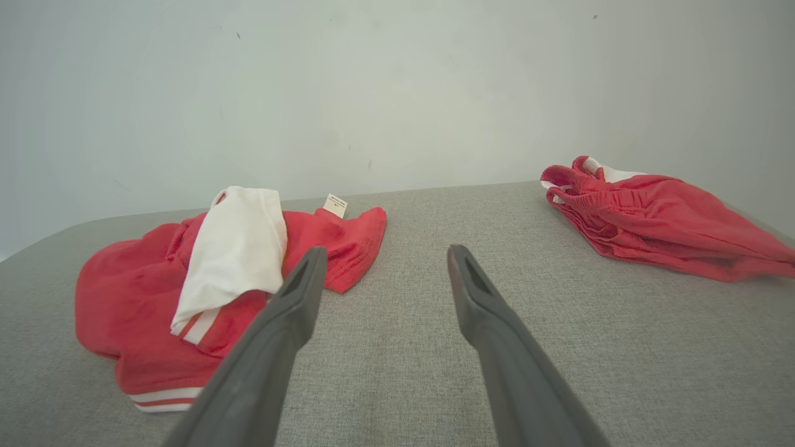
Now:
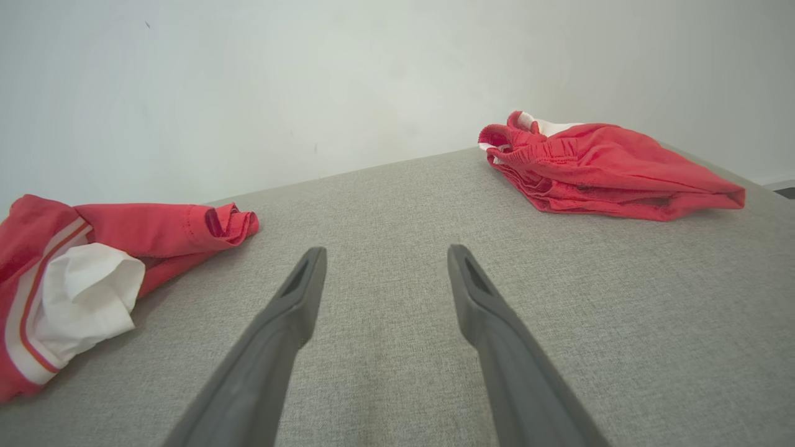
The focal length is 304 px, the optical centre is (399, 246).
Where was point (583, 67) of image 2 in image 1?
[645, 115]
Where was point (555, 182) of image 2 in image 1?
[621, 231]
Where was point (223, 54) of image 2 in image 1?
[303, 70]
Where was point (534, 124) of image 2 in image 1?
[600, 170]
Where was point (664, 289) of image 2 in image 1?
[724, 349]
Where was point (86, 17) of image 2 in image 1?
[186, 23]
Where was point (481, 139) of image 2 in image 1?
[543, 177]
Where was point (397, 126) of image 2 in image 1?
[453, 152]
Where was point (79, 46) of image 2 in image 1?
[175, 47]
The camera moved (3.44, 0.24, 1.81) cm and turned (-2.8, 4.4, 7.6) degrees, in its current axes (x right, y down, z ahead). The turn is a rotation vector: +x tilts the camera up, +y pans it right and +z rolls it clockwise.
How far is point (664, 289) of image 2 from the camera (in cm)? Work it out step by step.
In image 1: (724, 349)
Lens distortion: too large to triangulate
Depth by eye ≈ 17.6 cm
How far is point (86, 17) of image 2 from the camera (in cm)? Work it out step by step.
In image 1: (186, 23)
Lens distortion: too large to triangulate
Depth by eye ≈ 43.0 cm
